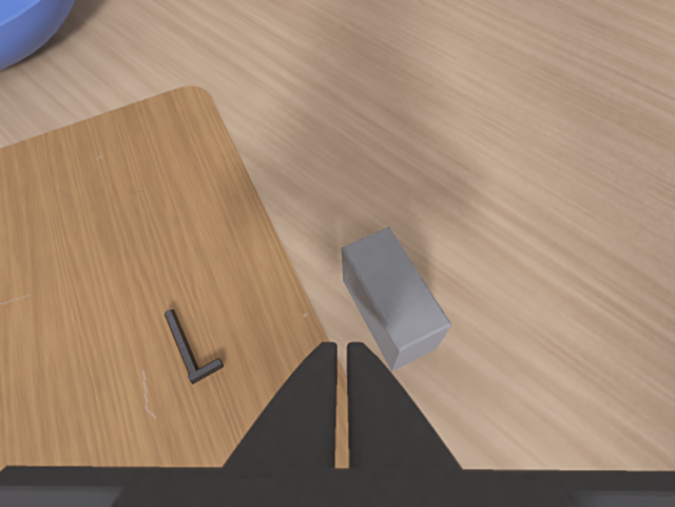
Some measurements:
1. Which has the larger distance to the camera, the hex key at (188,353) or pixel (265,17)?
Pixel (265,17).
2. Which has the larger distance to the camera, pixel (148,284) or the block at (392,298)?
Pixel (148,284).
3. Which has the larger distance to the camera, pixel (493,410) or pixel (34,228)?
Pixel (34,228).
4. Which has the larger distance to the camera, pixel (367,26) or pixel (553,293)?
Pixel (367,26).
5. Say the depth of pixel (6,141).
250 mm.
6. How far from the hex key at (188,353) is the block at (392,298)?
92 mm.
